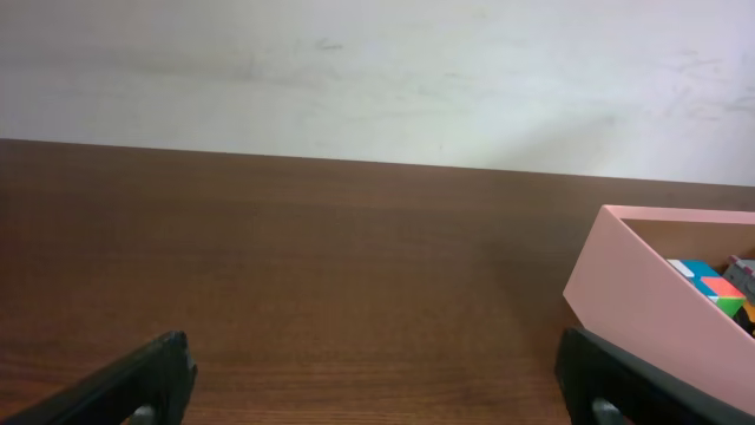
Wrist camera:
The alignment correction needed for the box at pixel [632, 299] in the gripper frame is 19.4 cm to the right and 11.4 cm down.
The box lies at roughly 29.0 cm from the camera.
